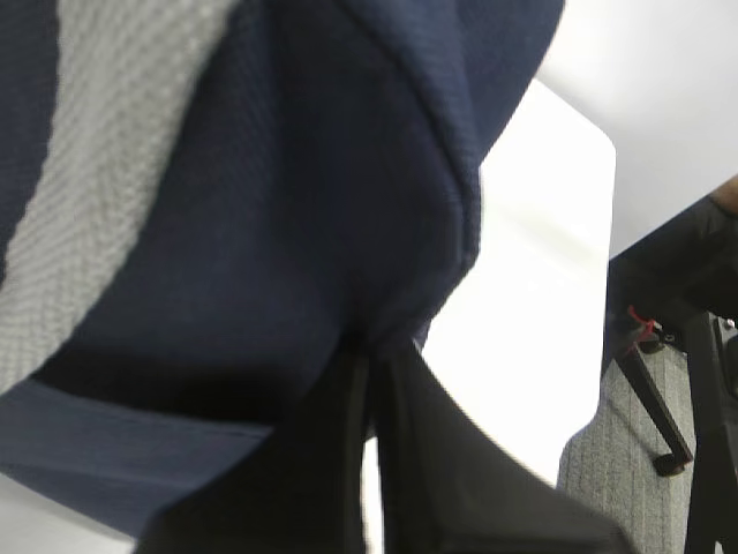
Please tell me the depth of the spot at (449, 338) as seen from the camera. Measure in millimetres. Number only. 333
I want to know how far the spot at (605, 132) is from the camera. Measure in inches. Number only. 26.4
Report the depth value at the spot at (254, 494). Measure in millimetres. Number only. 63
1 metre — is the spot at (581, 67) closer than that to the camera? yep
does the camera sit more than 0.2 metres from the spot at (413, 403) nope
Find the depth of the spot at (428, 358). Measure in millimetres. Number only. 316
